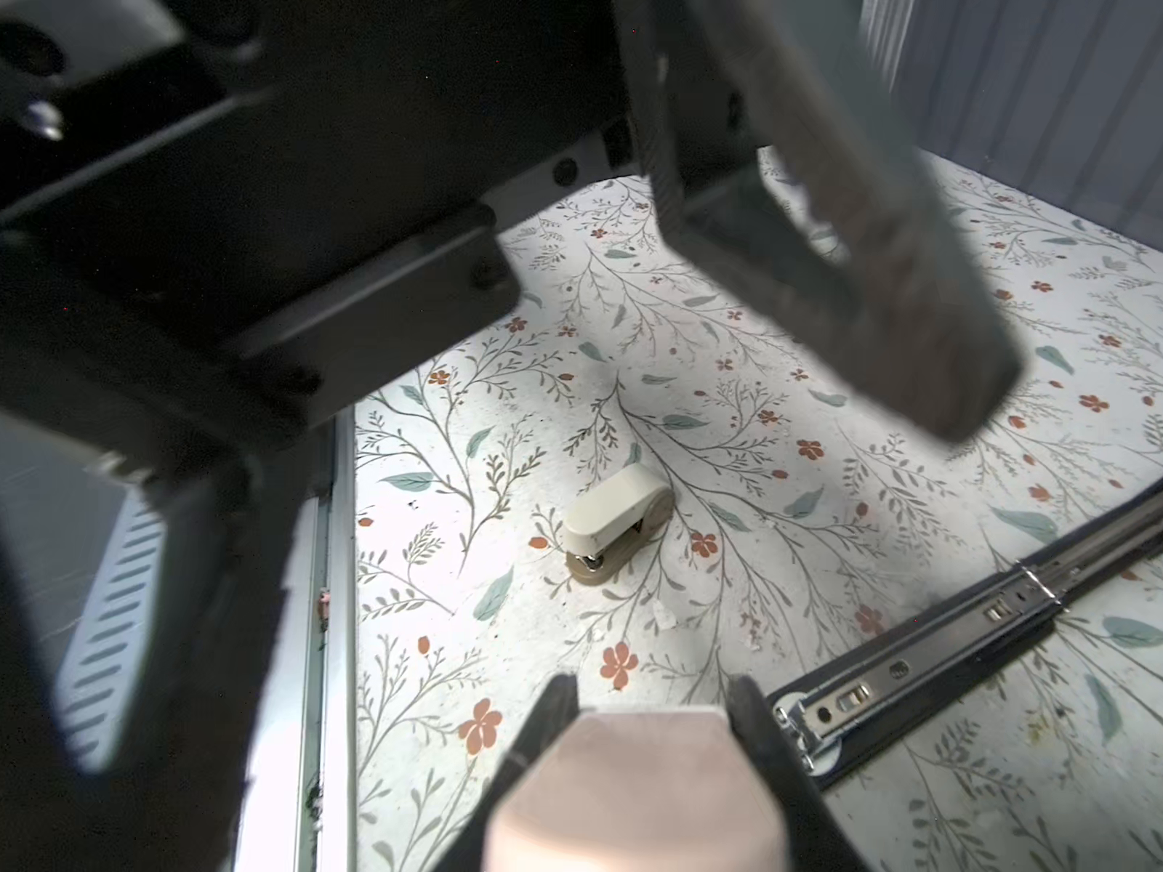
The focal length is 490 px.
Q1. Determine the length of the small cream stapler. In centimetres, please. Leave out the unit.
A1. 6.4

